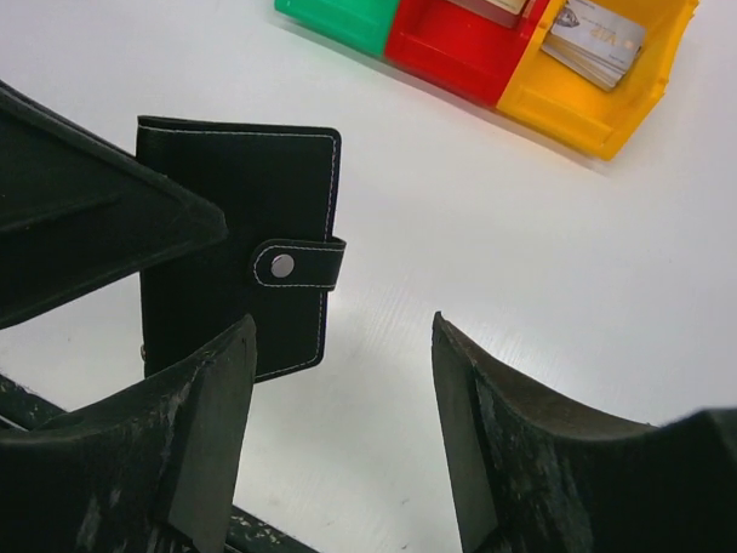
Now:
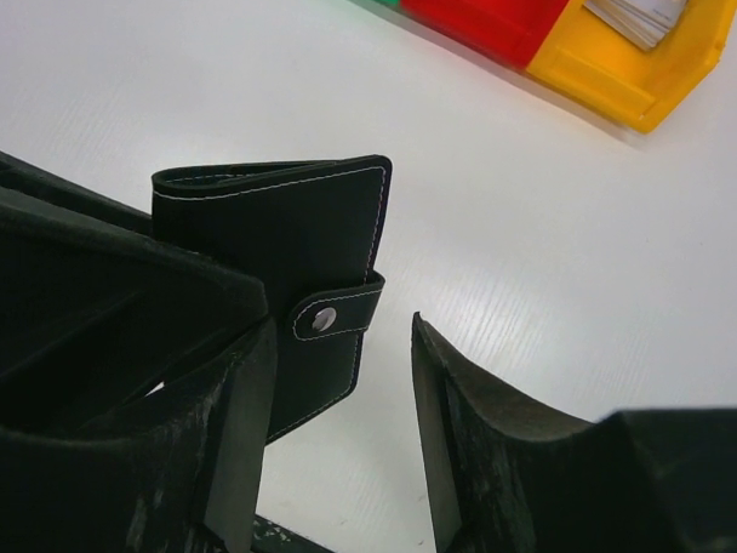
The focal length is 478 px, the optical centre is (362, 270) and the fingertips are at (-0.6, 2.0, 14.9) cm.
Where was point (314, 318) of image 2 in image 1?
[272, 262]
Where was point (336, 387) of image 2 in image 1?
[301, 351]
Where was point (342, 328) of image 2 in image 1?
[304, 281]
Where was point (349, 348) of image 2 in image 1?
[313, 308]
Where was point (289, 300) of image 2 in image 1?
[249, 244]
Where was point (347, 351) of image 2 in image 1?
[311, 310]
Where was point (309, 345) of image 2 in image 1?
[271, 292]
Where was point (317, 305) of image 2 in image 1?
[274, 250]
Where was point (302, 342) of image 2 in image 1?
[264, 288]
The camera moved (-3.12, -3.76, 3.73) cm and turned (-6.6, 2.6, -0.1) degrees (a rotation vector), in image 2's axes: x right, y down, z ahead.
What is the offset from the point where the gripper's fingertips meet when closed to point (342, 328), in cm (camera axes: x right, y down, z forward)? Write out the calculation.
In image 1: (304, 281)
Lens distortion: small
Corrected for the turn = (304, 281) rotated by (6.6, -2.6, 0.1) degrees = (282, 226)
Parallax in y = 226 - 328 = -102 px
Pixels from centre = 226 - 270 = -44 px
Depth = (focal length * move down - pixels from centre * move ahead) / parallax = (478 * (-3.76) - (-44) * 3.73) / (-102) = (-1797.28 - (-164.12)) / (-102) = -1633.16 / (-102) = 16.0 cm
Right of the camera = (x - centre x) * depth / focal length = (342 - 362) * 16.0 / 478 = -0.7 cm
Down from the camera = (y - centre y) * depth / focal length = (328 - 270) * 16.0 / 478 = 1.9 cm
Offset = (right, down, depth) - fingertips = (-0.7, 1.9, 16.0) - (-0.6, 2.0, 14.9) = (-0.1, -0.1, 1.1) cm
Between the fingers? maybe
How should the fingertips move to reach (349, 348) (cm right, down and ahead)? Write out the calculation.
In image 1: (313, 308)
Lens distortion: small
Corrected for the turn = (313, 308) rotated by (6.6, -2.6, 0.1) degrees = (291, 253)
Parallax in y = 253 - 348 = -95 px
Pixels from centre = 253 - 270 = -17 px
Depth = (focal length * move down - pixels from centre * move ahead) / parallax = (478 * (-3.76) - (-17) * 3.73) / (-95) = (-1797.28 - (-63.41)) / (-95) = -1733.87 / (-95) = 18.3 cm
Right of the camera = (x - centre x) * depth / focal length = (349 - 362) * 18.3 / 478 = -0.5 cm
Down from the camera = (y - centre y) * depth / focal length = (348 - 270) * 18.3 / 478 = 3.0 cm
Offset = (right, down, depth) - fingertips = (-0.5, 3.0, 18.3) - (-0.6, 2.0, 14.9) = (0.1, 1.0, 3.4) cm
Between the fingers? no
